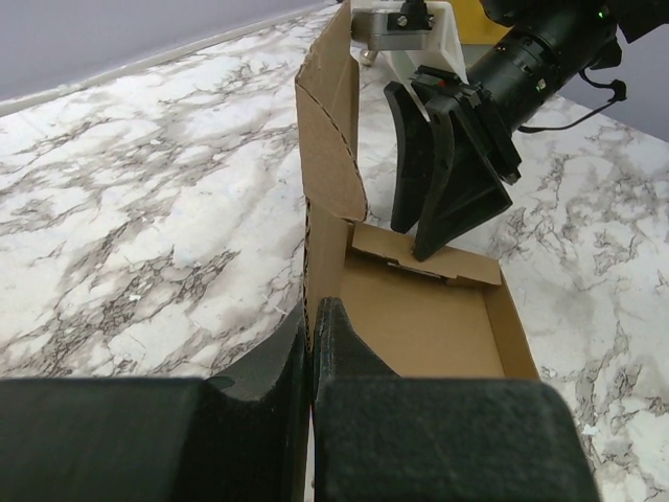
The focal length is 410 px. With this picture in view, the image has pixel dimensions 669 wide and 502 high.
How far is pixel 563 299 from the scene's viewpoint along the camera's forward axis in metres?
0.371

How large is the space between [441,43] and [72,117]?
1.378 feet

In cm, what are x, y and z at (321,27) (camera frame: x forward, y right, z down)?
(68.8, -2.9, -38.7)

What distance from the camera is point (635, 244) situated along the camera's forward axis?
0.430 meters

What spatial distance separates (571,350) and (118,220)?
410 mm

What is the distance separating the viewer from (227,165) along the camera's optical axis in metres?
0.435

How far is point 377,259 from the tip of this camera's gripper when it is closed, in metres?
0.189

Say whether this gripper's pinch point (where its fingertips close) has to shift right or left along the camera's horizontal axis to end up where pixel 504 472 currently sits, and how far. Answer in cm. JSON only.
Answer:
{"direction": "right", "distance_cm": 1.9}

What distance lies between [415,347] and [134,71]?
51.2cm

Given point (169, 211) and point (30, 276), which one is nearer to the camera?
point (30, 276)

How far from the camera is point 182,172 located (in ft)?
1.382

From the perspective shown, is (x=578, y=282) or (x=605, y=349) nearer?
(x=605, y=349)

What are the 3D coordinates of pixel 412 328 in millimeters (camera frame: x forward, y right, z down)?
(303, 55, 53)

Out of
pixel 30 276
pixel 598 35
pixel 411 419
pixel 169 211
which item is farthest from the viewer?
pixel 169 211

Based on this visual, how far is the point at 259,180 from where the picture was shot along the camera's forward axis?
0.426 meters

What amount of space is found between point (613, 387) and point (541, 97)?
0.752ft

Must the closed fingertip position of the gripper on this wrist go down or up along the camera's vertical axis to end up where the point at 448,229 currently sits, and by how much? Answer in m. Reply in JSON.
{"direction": "up", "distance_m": 0.039}

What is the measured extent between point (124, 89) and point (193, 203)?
23.2 cm

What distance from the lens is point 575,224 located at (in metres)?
0.439

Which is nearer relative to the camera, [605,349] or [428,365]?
[428,365]

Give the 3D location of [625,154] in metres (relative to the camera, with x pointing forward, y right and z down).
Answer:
(0.541, 0.384, -0.137)

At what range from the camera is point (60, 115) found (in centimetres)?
45.9

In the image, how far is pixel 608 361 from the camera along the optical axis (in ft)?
1.097

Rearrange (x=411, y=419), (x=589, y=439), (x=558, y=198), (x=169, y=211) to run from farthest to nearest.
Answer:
1. (x=558, y=198)
2. (x=169, y=211)
3. (x=589, y=439)
4. (x=411, y=419)

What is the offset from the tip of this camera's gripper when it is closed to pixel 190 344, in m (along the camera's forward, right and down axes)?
(0.153, -0.102, 0.047)

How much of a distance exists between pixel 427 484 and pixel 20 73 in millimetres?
627

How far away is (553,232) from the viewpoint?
426mm
